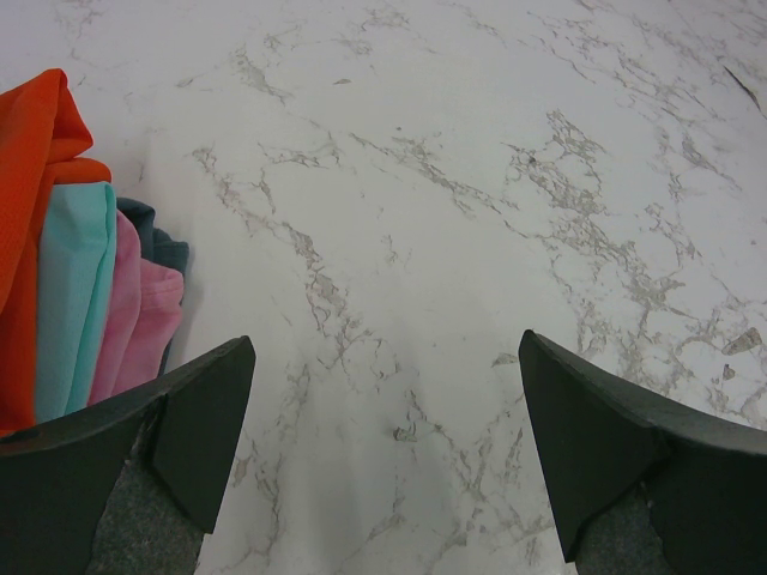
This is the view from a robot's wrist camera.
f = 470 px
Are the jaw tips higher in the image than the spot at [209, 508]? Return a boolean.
true
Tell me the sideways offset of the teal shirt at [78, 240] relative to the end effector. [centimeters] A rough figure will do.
left: 11 centimeters
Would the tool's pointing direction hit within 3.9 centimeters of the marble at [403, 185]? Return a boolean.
false
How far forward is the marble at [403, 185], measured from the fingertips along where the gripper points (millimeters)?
approximately 150 millimeters
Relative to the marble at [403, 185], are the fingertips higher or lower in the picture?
lower
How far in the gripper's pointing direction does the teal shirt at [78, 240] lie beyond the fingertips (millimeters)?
approximately 44 millimeters
